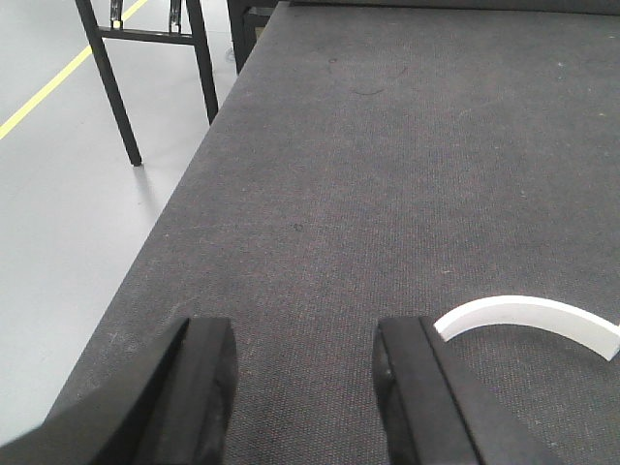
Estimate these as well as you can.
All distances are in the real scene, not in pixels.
[request] For the log: distance between the spot at x=400, y=294 and the spot at x=418, y=30? Round it.
[reply] It comes to 21 inches.
[request] For the log: distance between the spot at x=60, y=80 and the spot at x=182, y=128? Round it.
[reply] It comes to 35 inches.
[request] For the log: distance between the spot at x=402, y=420 and the spot at x=543, y=340? Round it.
[reply] It comes to 12 inches.
[request] Is the spot at x=402, y=420 more remote from the camera than the spot at x=418, y=30?
[reply] no
[request] Distance from camera: which is greater, the spot at x=543, y=340 or the spot at x=423, y=358?
[reply] The spot at x=543, y=340.
[request] Looking at this photo, what's the depth of the spot at x=400, y=294? Round it.
[reply] The spot at x=400, y=294 sits about 15 inches away.
